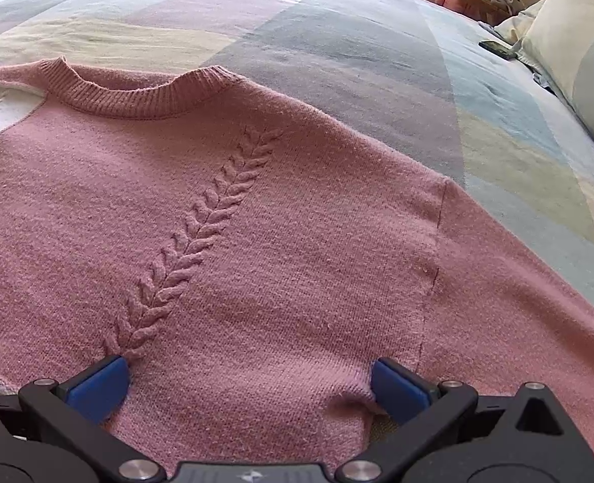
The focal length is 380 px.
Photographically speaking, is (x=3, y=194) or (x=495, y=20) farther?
(x=495, y=20)

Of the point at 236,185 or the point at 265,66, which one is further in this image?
the point at 265,66

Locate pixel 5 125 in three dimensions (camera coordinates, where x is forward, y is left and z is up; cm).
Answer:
(21.5, 21.7, 9.5)

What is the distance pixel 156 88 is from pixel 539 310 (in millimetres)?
290

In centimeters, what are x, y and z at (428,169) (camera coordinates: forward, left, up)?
(24.7, -9.1, 5.1)

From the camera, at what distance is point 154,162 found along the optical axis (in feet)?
0.685

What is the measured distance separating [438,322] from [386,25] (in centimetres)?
55.8

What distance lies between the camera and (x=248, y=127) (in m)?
0.229

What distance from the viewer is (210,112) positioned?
0.233 m

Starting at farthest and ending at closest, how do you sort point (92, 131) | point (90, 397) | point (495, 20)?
point (495, 20) > point (92, 131) > point (90, 397)

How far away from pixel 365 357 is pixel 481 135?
29.0 cm

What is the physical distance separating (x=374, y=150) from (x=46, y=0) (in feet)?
2.099

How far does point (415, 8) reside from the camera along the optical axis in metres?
0.816

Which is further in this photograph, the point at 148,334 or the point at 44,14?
the point at 44,14

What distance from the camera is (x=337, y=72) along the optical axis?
34.8 cm

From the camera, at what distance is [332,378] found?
14.0cm

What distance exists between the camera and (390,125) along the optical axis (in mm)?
301

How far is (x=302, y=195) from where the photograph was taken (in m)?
0.209

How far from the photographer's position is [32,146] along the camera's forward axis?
202mm

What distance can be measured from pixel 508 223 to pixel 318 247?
16.7 centimetres

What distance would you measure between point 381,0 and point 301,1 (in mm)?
335

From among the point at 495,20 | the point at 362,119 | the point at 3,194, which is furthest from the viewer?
the point at 495,20

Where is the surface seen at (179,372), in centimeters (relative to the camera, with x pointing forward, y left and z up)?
(13.5, 4.5, -5.0)
